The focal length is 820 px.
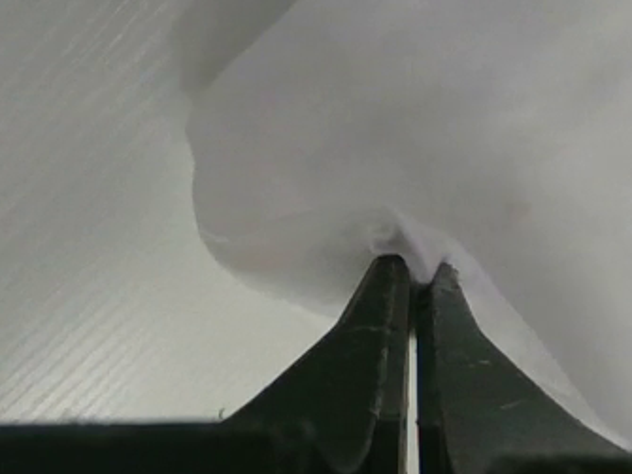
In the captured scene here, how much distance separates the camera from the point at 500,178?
205 millimetres

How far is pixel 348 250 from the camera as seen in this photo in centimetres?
21.0

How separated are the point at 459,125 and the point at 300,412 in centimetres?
12.6

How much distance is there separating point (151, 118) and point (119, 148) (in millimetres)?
11

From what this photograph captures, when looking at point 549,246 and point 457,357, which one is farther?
point 549,246

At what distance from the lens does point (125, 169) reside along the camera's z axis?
0.631 ft

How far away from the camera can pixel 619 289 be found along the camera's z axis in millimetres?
234

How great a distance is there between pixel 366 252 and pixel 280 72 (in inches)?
2.14

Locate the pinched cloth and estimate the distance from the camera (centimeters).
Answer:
(351,216), 20.5 centimeters

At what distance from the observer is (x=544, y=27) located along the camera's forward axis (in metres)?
0.18

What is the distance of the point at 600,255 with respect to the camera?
22.5cm

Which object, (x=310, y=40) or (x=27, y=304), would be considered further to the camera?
(x=27, y=304)

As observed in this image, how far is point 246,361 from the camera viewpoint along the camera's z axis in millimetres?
232

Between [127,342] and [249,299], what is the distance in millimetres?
34

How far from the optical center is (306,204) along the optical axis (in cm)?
20.2

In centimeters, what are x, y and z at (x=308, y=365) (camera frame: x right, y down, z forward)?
(-0.1, 1.5, 9.8)

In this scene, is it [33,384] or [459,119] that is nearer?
[459,119]

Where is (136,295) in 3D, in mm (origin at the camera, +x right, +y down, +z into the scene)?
(-44, 14, 214)
